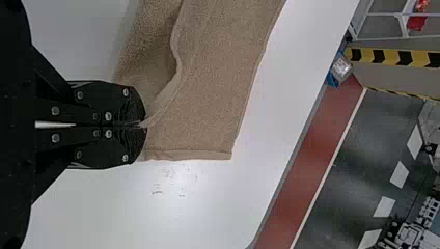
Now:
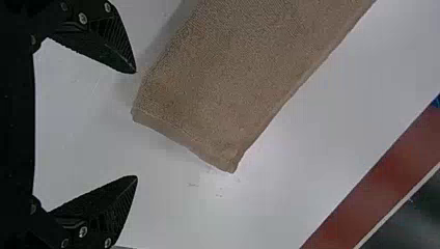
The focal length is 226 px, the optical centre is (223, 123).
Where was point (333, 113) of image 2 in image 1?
[259, 102]
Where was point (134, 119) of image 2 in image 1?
moved
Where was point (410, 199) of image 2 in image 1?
[333, 164]
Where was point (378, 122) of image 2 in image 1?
[293, 103]
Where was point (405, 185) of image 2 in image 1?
[327, 153]
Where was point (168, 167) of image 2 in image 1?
[130, 181]
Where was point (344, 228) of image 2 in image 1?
[292, 205]
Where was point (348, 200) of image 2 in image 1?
[289, 179]
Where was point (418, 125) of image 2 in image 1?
[325, 102]
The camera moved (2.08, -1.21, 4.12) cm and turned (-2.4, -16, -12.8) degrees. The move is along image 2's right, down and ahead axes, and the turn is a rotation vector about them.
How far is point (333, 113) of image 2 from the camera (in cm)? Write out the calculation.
Same point in image 1: (259, 102)
Lens distortion: small
With the camera's turn undone = (259, 102) rotated by (2.4, 16, 12.8) degrees = (334, 107)
Disparity in y = 107 - 113 = -6 px, too small to triangulate
Depth by eye ≈ 34.7 cm
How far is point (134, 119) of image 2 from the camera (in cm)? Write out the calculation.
Same point in image 1: it moved, so can't triangulate
Depth by eye ≈ 25.0 cm
